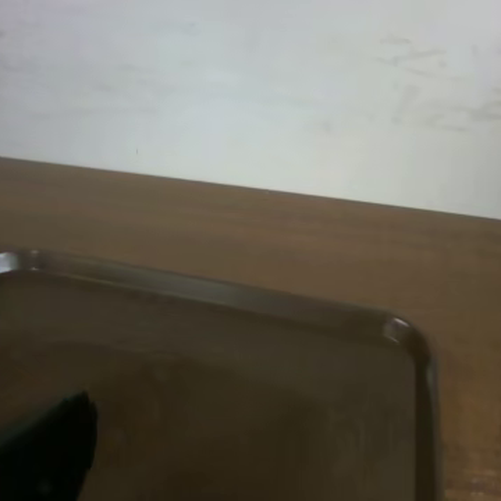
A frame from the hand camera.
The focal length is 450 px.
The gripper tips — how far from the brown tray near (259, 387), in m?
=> Around 0.235 m
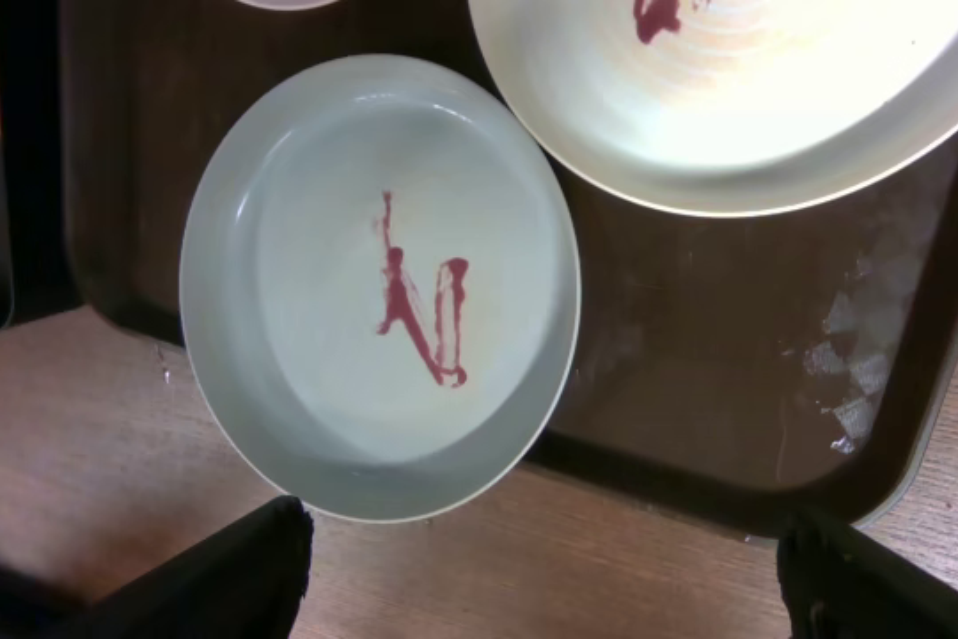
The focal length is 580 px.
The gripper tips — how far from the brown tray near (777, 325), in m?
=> Around 0.150 m
